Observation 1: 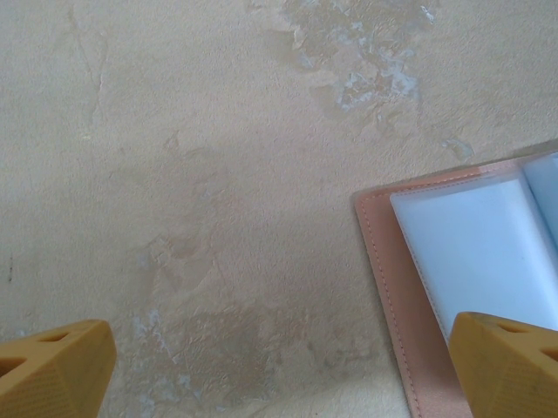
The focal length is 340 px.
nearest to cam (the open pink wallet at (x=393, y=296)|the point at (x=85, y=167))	the open pink wallet at (x=393, y=296)
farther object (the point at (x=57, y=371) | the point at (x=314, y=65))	the point at (x=314, y=65)
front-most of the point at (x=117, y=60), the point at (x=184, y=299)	the point at (x=184, y=299)
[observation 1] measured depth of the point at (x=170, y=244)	17 cm
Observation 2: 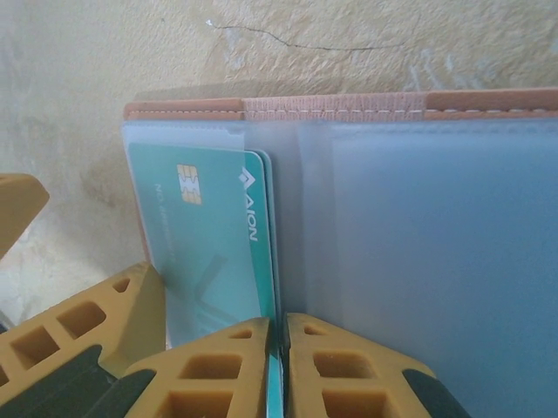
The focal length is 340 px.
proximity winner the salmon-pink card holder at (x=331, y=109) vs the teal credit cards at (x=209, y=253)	the salmon-pink card holder
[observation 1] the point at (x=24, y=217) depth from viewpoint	18 cm
